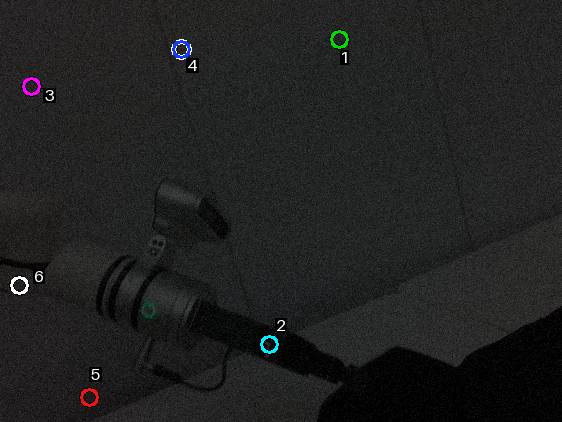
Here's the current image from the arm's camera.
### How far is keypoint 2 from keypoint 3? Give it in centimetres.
roughly 47.3 cm

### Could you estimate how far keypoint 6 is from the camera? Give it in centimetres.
roughly 46.5 cm

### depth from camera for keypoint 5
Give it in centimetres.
roughly 73.2 cm

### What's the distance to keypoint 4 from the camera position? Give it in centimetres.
roughly 73.1 cm

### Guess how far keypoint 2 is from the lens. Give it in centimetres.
roughly 43.6 cm

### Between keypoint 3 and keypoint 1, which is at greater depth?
keypoint 1

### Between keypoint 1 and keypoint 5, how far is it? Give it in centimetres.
roughly 62.3 cm

